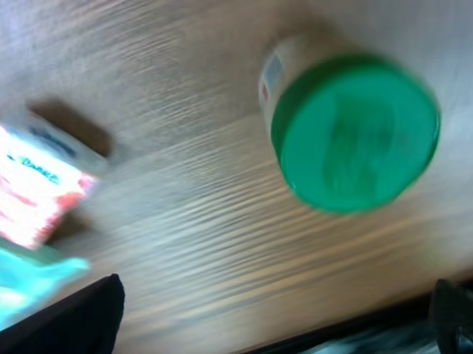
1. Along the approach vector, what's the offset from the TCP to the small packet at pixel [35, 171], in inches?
~3.3 inches
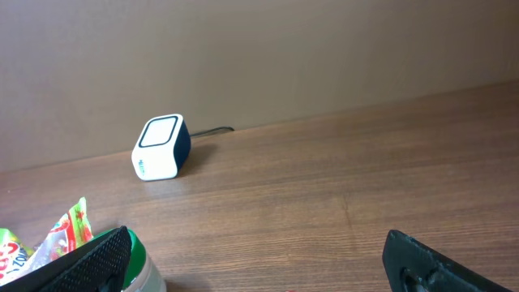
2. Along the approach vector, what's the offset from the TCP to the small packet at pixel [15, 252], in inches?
~6.6 inches
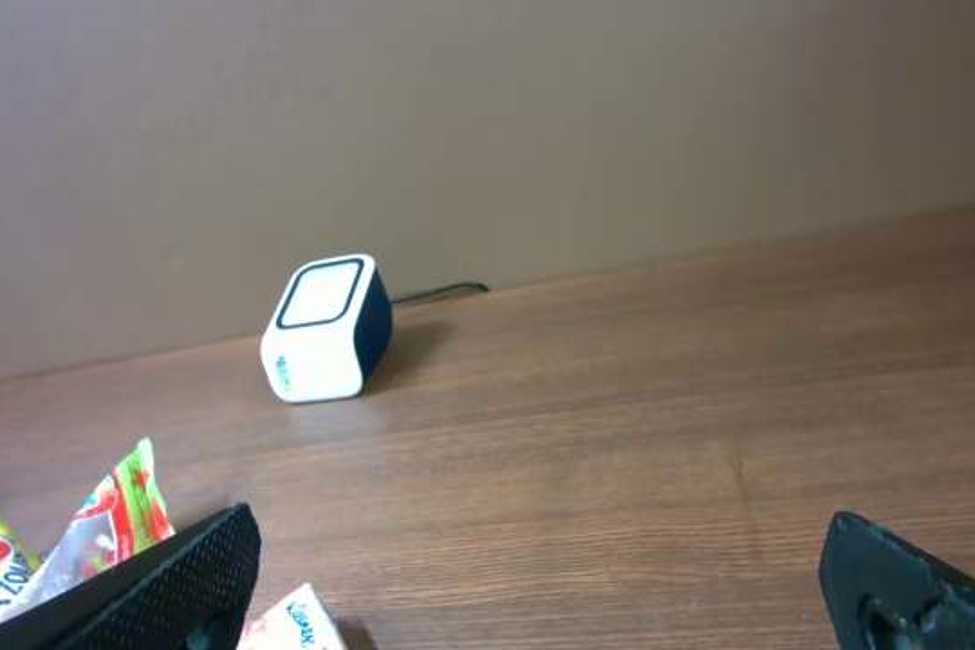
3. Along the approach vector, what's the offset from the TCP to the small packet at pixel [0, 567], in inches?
~6.5 inches
